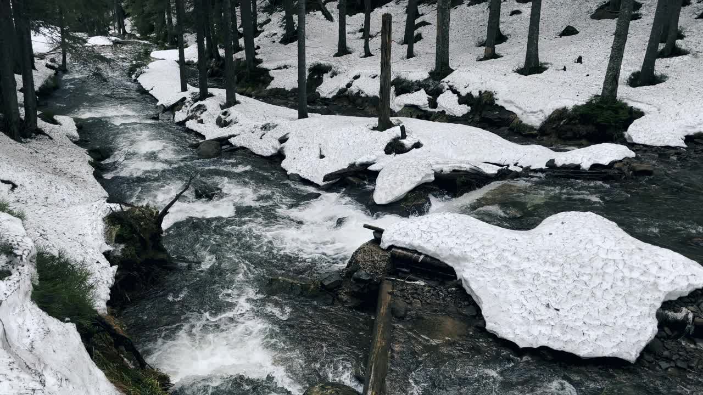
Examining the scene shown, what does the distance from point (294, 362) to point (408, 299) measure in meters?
2.37

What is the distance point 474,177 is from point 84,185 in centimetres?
1161

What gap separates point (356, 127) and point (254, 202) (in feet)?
18.1

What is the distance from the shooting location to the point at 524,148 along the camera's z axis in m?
14.8

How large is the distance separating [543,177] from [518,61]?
11.5m

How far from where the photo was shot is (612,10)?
25359 millimetres

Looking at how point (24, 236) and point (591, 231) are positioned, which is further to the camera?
point (591, 231)

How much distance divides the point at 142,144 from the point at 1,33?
6.15 meters

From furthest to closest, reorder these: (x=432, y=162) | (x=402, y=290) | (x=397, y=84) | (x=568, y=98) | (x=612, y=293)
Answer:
(x=397, y=84) → (x=568, y=98) → (x=432, y=162) → (x=402, y=290) → (x=612, y=293)

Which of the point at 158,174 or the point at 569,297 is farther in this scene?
the point at 158,174

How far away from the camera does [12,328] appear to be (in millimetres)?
3898

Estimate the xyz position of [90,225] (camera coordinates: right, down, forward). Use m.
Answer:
(-5.01, 0.54, 8.27)

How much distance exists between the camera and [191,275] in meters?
9.15

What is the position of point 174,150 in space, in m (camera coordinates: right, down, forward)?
(-7.43, -1.99, 18.03)

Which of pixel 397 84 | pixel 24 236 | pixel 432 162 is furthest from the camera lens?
pixel 397 84

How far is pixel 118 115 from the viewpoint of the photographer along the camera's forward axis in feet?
76.3

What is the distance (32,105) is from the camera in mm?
15523

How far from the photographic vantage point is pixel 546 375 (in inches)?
242

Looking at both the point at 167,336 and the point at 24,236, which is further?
the point at 167,336

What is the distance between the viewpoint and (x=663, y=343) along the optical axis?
6.37m

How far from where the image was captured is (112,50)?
44094mm

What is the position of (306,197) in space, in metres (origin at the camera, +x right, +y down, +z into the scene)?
(-1.41, -0.01, 13.55)

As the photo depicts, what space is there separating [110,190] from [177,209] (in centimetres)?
296
